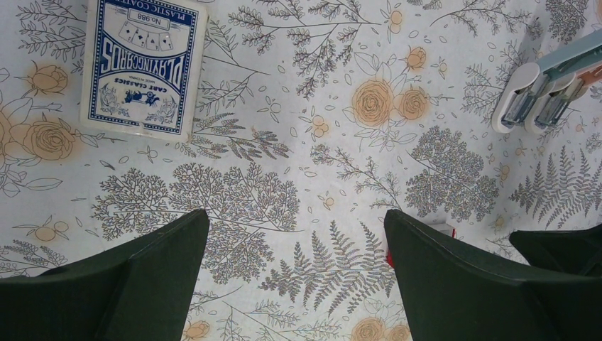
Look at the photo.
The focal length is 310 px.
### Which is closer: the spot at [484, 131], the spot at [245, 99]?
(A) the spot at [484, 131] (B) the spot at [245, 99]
B

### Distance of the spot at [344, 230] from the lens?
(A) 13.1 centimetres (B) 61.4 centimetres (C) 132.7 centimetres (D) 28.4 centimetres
D

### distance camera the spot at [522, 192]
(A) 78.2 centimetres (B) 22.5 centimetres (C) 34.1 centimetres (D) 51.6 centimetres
C

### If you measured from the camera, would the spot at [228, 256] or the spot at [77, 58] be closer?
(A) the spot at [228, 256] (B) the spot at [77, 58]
B

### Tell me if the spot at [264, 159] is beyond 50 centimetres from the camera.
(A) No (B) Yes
A

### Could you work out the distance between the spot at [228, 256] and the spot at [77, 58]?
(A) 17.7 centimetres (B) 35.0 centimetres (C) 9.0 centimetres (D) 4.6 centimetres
A

